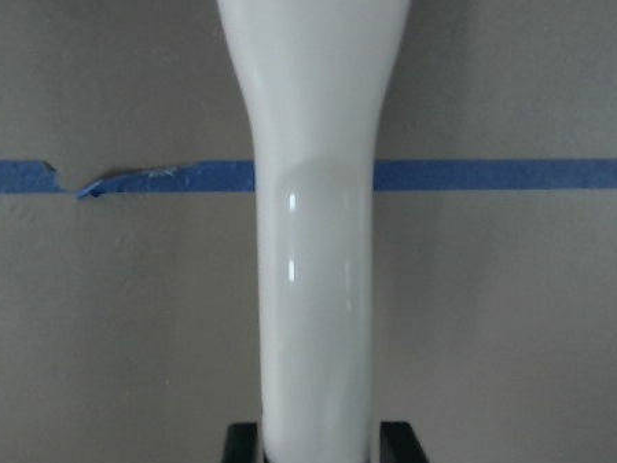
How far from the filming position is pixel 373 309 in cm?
21.1

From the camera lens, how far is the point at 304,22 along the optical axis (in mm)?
120

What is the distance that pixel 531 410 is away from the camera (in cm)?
24.6

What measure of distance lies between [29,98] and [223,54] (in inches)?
2.03

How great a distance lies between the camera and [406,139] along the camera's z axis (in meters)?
0.18

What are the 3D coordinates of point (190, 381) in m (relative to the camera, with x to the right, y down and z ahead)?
(-0.040, 0.051, 0.215)

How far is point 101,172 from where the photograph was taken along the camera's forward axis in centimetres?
17.4

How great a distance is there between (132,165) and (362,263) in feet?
0.25

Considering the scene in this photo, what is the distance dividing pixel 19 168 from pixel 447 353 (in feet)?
0.50

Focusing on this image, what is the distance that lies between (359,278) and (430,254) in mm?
73

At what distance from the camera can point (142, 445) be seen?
0.743ft

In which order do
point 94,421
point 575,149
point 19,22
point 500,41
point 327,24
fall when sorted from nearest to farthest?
1. point 327,24
2. point 19,22
3. point 500,41
4. point 575,149
5. point 94,421

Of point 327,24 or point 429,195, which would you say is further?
point 429,195

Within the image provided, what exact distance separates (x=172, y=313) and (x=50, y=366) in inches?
1.76

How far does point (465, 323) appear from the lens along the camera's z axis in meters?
0.22

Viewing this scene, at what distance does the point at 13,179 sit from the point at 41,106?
0.076 feet

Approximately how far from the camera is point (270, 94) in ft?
0.42

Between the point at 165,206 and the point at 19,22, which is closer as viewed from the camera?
the point at 19,22

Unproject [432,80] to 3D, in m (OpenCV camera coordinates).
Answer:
(0.033, -0.041, 0.175)

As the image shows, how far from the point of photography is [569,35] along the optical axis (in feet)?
0.58

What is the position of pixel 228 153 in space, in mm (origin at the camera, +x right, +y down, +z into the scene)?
(-22, -22, 177)

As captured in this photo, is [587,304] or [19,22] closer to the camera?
[19,22]

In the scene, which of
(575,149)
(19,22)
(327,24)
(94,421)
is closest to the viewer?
(327,24)
